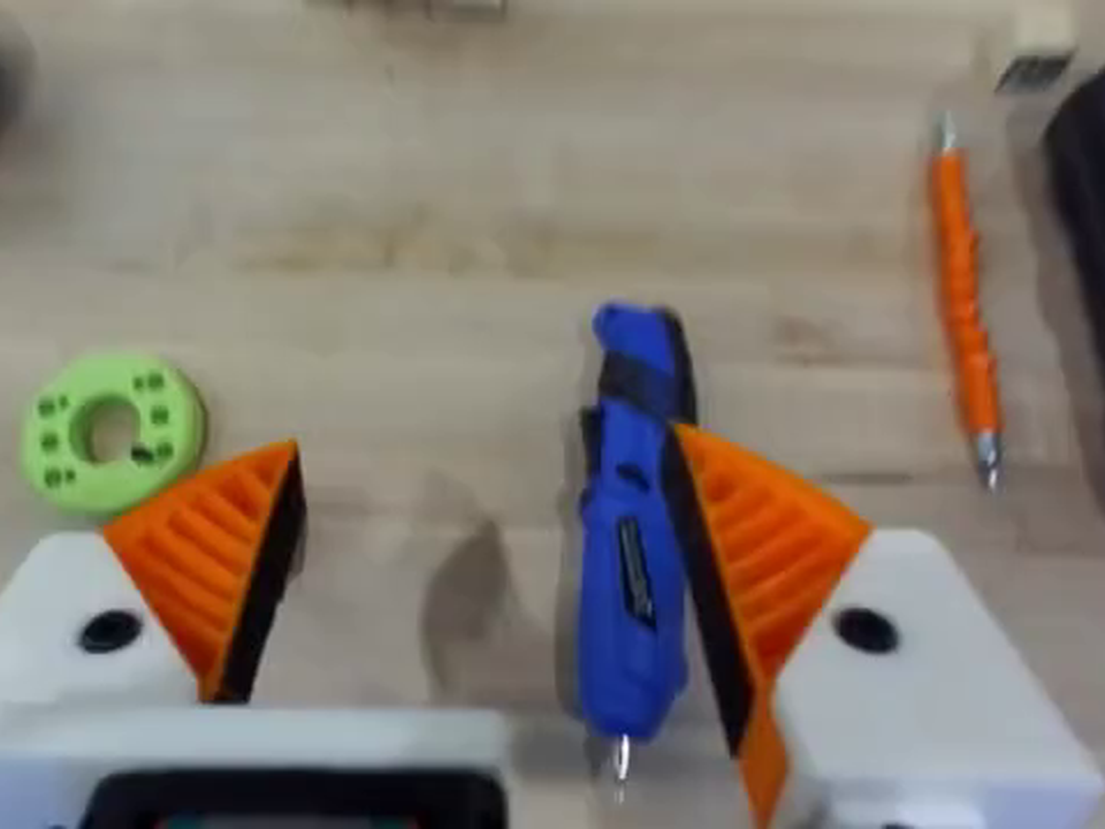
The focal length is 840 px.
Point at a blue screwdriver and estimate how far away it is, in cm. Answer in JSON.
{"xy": [629, 625], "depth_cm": 36.1}
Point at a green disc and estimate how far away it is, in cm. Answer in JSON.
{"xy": [88, 484], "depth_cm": 42.0}
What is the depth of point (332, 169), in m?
0.490
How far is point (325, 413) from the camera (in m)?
0.444
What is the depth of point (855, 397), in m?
0.428
